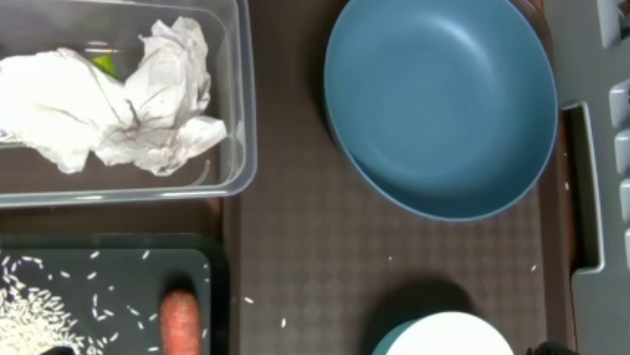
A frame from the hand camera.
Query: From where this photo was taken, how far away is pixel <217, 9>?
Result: Around 12.0 inches.
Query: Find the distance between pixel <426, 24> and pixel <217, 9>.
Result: approx 8.0 inches
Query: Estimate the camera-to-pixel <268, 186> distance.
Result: Approximately 14.7 inches.
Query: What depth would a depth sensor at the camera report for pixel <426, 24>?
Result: Around 16.9 inches.
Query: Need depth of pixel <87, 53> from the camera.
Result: About 13.5 inches.
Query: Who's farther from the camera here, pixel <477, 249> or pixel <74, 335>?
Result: Pixel <477, 249> is deeper.
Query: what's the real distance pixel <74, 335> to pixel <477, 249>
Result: Looks like 12.9 inches.
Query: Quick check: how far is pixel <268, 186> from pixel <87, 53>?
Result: It's about 6.4 inches.
